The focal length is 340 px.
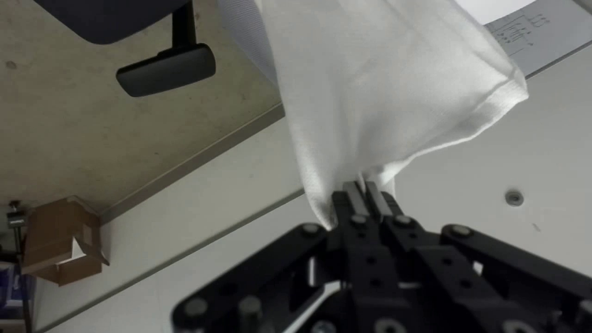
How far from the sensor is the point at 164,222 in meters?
2.11

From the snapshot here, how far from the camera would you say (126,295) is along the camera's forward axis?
2057 millimetres

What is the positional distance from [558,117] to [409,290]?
1.62m

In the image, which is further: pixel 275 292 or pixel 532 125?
pixel 532 125

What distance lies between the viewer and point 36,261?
2.18m

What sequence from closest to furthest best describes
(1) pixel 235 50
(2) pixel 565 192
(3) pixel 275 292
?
(3) pixel 275 292
(2) pixel 565 192
(1) pixel 235 50

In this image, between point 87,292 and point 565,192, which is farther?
point 87,292

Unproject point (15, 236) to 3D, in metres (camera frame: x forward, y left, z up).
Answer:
(2.307, 1.902, -0.467)

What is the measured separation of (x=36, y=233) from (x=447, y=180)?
253.0 cm

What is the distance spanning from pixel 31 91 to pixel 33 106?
9.3 cm

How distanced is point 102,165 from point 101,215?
58.6cm

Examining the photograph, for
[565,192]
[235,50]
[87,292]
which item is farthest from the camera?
[87,292]

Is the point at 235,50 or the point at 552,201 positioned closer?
the point at 552,201

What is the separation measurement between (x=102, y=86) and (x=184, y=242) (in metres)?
0.94

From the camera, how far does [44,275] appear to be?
2330 millimetres

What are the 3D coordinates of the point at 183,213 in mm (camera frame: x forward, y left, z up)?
(2071, 688, -278)

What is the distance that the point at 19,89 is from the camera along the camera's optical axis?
4.747 feet

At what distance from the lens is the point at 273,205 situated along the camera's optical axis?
1795mm

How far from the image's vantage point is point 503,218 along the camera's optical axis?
1.32 meters

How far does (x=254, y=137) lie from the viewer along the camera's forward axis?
201.1cm

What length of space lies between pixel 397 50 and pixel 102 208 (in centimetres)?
262.5

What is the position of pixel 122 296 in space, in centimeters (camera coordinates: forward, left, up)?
(207.1, 105.9, -78.6)

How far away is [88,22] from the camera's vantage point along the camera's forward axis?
0.82 meters
